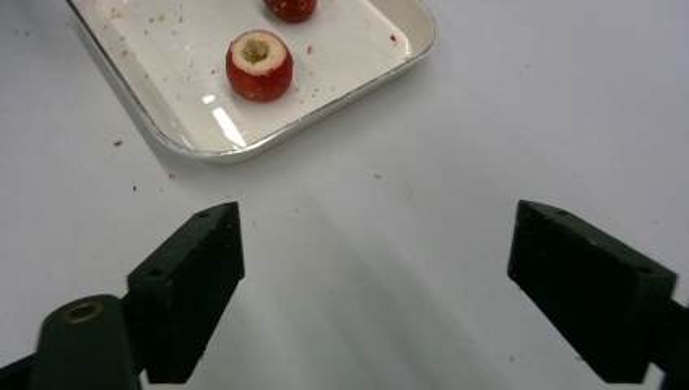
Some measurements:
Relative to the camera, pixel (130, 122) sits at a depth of 159 mm.
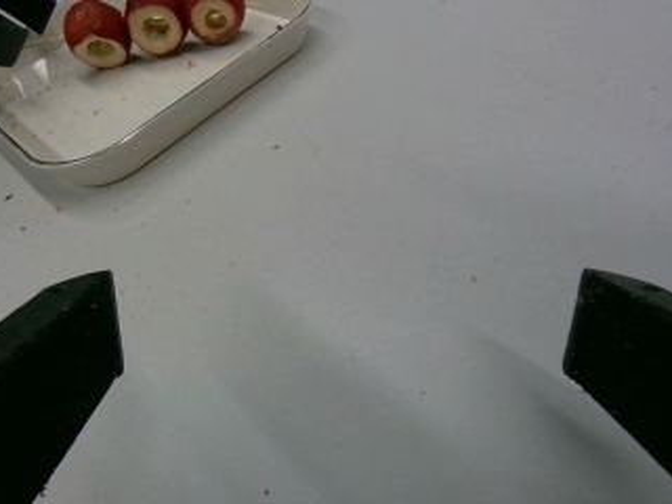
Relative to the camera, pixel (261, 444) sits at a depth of 110 mm.
